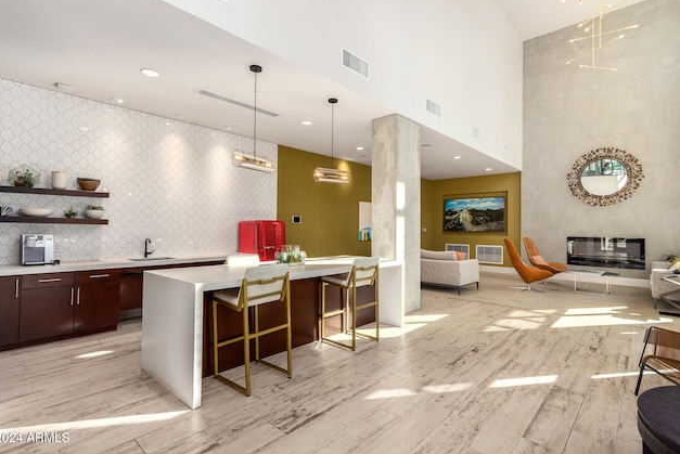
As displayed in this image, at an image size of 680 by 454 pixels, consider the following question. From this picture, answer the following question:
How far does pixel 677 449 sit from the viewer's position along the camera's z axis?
1371 mm

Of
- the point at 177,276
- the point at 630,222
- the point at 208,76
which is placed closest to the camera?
the point at 177,276

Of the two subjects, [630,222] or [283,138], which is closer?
[283,138]

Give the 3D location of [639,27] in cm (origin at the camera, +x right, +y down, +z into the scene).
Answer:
(713, -475, 828)

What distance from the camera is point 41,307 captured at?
3901mm

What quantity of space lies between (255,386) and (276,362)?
526 millimetres

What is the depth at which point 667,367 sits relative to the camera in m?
2.50

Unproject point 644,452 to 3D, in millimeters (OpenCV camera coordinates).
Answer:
(1516, 1123, 1728)

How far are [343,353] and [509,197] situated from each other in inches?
335

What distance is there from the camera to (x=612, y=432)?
2.31 metres

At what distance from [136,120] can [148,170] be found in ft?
2.45

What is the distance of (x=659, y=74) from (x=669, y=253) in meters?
4.10

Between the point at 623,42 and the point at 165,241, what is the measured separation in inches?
440

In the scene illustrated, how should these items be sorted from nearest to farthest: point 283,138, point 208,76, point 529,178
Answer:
point 208,76 → point 283,138 → point 529,178

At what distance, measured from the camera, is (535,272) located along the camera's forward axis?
753 cm

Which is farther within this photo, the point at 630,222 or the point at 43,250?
the point at 630,222

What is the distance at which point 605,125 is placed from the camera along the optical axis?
28.2 feet

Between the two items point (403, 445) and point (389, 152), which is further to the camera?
point (389, 152)

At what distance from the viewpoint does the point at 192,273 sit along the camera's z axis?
3.20m

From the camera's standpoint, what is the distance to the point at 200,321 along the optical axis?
102 inches

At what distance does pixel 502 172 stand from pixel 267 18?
896 centimetres

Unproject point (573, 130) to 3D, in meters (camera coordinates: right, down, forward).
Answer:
(6.08, -2.51, 9.05)

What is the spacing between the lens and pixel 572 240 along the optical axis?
9.01m
